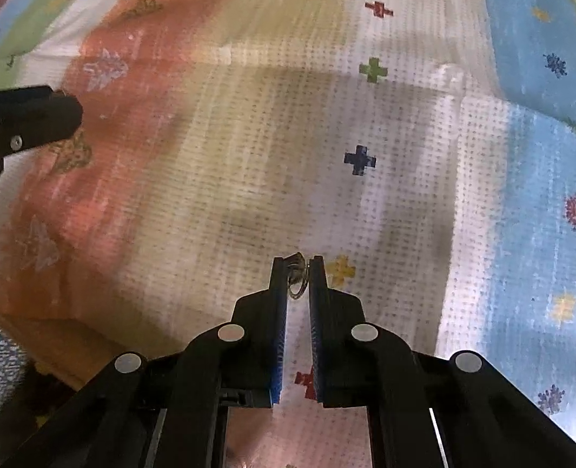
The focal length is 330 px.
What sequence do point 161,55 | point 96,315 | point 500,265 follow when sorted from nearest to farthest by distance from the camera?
point 500,265 < point 96,315 < point 161,55

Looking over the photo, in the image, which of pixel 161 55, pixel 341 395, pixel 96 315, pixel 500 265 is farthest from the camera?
pixel 161 55

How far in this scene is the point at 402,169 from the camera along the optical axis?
6.38 inches

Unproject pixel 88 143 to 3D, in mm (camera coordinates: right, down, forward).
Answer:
(-136, -56, 190)

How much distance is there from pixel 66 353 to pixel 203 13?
0.765 feet

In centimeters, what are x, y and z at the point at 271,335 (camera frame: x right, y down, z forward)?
(-0.4, 2.7, 8.5)

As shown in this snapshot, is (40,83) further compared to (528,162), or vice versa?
(40,83)

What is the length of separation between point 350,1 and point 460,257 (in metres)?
0.18

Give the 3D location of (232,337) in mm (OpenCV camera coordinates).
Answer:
(-14, 26, 81)

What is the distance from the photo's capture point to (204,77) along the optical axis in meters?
0.19

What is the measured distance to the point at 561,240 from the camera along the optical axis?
14.5 centimetres

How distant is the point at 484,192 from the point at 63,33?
1.162ft

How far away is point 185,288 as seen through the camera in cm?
16.9

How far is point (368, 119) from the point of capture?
168 millimetres

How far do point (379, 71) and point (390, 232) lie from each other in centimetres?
9.3

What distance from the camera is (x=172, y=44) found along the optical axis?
7.63 inches

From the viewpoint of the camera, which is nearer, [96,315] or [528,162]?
[528,162]

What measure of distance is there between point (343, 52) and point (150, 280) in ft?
0.57

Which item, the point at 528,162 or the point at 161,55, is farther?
the point at 161,55

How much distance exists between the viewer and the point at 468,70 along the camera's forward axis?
0.16m

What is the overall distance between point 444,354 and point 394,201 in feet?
0.27

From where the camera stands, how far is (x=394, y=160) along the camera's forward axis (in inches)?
6.43

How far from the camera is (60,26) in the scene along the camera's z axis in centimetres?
21.4
